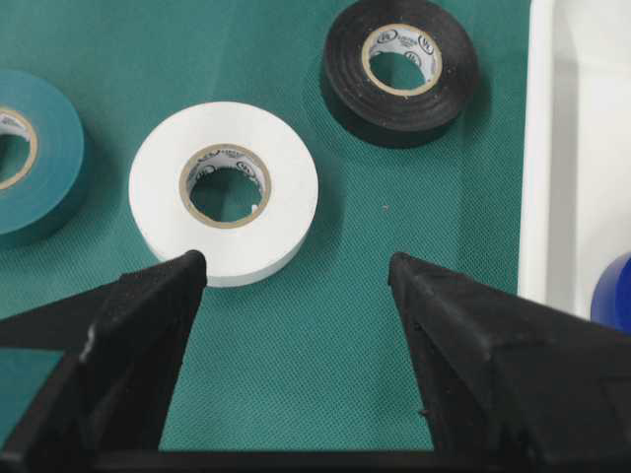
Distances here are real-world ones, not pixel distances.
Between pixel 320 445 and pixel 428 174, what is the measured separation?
0.128 metres

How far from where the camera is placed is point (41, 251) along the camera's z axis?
261 millimetres

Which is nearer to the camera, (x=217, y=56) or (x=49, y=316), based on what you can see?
(x=49, y=316)

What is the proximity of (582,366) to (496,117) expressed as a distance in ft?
0.787

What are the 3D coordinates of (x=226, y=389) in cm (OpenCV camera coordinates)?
(-3.4, 5.7, 25.3)

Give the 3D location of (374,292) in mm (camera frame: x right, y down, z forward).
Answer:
(26, 20, 272)

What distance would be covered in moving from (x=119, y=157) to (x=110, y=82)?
37 millimetres

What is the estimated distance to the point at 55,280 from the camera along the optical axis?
25.8cm

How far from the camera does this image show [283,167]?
0.265 meters

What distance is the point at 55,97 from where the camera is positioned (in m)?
0.264

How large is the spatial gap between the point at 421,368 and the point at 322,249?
0.483 feet

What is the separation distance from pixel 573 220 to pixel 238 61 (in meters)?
0.170

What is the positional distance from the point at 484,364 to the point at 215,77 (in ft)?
0.760

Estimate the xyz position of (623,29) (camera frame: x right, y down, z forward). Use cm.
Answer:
(14.7, -10.2, 30.2)

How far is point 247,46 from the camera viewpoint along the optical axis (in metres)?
0.301

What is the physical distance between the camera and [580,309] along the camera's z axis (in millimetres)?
276

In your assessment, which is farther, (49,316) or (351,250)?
(351,250)

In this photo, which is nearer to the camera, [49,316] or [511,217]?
[49,316]

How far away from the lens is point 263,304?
0.265 m

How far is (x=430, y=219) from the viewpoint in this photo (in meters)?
0.285

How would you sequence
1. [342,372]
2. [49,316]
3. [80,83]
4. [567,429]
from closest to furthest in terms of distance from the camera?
[567,429], [49,316], [342,372], [80,83]

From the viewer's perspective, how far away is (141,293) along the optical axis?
11.6 cm

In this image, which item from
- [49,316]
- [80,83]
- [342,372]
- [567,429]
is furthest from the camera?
[80,83]
